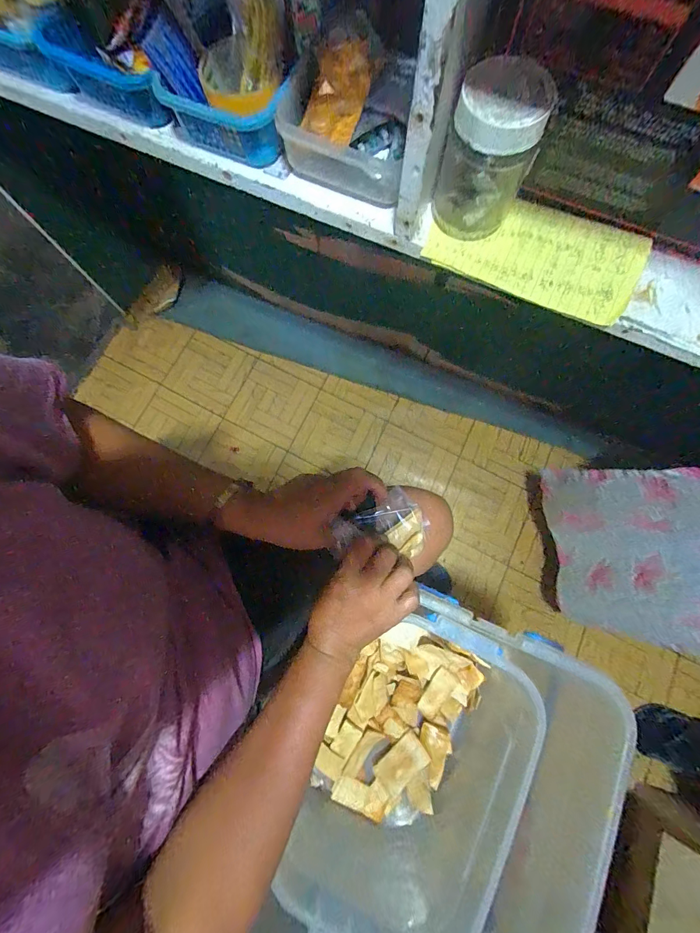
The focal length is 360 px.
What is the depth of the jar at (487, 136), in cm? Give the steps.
Edges: (521, 56), (460, 240)
True span ≈ 16.6 cm
Span in pixels = √((521 - 460)² + (240 - 56)²) = 194 px
Distance from the camera = focal length × true span / span in pixels = 360 × 16.6 / 194 = 30.8 cm
